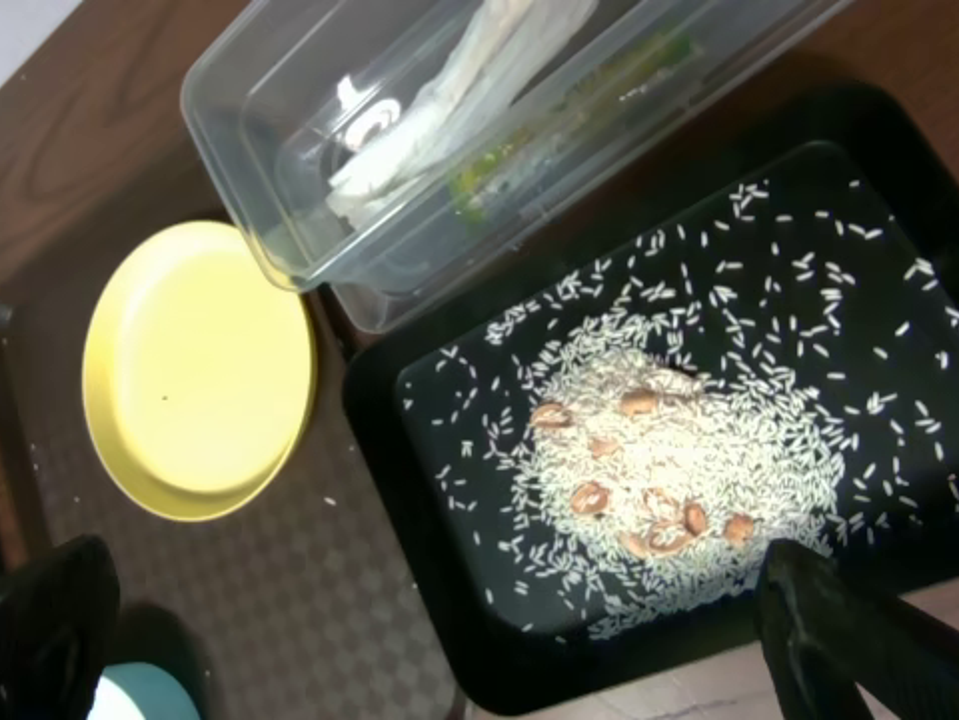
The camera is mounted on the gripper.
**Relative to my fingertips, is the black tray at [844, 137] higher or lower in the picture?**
higher

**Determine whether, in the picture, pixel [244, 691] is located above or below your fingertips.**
below

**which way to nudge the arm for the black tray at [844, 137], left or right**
right

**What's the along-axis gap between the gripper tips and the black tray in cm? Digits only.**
21.9

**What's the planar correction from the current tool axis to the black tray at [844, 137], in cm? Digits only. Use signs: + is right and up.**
[17.7, 4.3]

